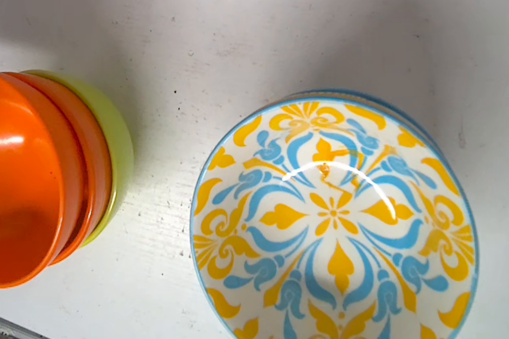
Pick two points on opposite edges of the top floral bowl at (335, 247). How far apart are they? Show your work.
Actual size ≈ 12.0 cm
Opposite edges: (212, 304), (457, 181)
Apparent size = sqrt((457 - 212)^2 + (304 - 181)^2) = 274 px
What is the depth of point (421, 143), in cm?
16.7
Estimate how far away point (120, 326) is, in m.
0.349
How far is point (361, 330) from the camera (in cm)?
20.5
